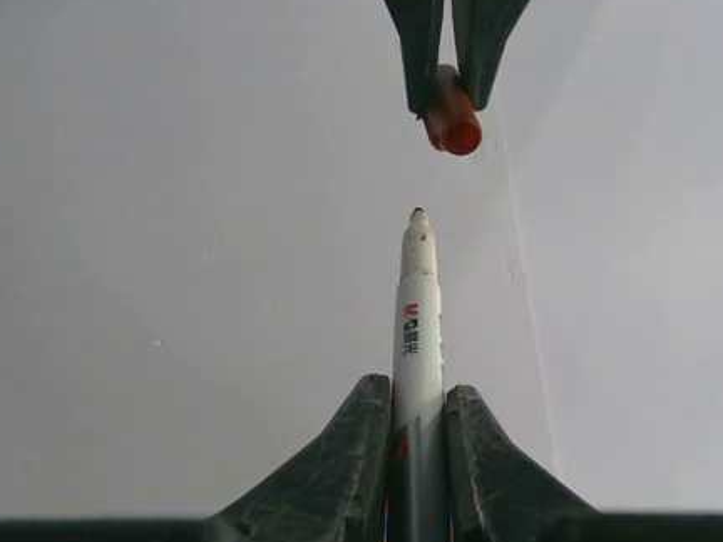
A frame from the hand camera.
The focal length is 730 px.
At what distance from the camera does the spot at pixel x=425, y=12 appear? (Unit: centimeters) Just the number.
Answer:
18.0
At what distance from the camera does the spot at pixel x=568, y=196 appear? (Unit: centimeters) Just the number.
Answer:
71.4
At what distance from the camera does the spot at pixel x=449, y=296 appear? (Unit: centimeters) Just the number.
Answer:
70.3
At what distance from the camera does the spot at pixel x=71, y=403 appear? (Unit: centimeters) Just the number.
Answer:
67.4
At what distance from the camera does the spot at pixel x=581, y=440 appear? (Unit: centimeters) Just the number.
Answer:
71.3
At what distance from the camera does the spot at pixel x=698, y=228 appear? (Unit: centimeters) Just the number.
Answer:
72.5
